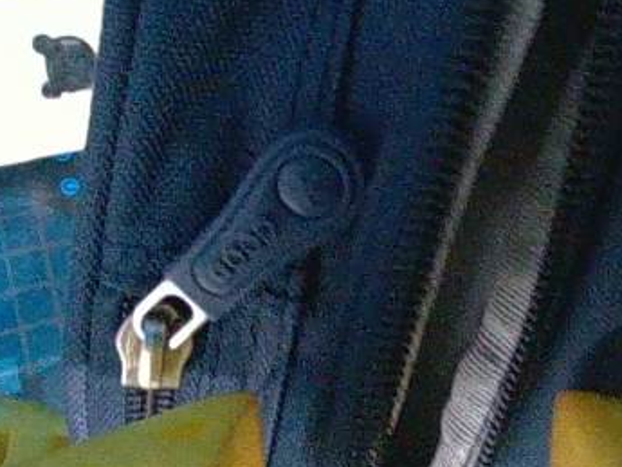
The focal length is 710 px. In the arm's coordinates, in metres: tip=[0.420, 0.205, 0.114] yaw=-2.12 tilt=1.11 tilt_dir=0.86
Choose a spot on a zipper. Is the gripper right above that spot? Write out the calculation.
Zipper: at (215, 271)
Going straight down, the gripper lands at: (481, 402)
Error right in the image ≈ -0.014 m
Error up in the image ≈ 0.021 m
Image right, in the arm's axes = (cos(yaw), sin(yaw)) = (cos(-2.12), sin(-2.12)) = (-0.522, -0.853)
Image up, in the arm's axes = (-sin(yaw), cos(yaw)) = (0.853, -0.522)
Move = error right × image right + error up × image up = -0.014 × (-0.522, -0.853) + 0.021 × (0.853, -0.522) = (0.025, 0.001) m
Goal = tip + move = (0.420, 0.205) + (0.025, 0.001) = (0.445, 0.206) m
Distance to move = √(0.025² + 0.001²) = 0.025 m
Lined up (within 0.02 m)? 0.025 ≥ 0.02, so no
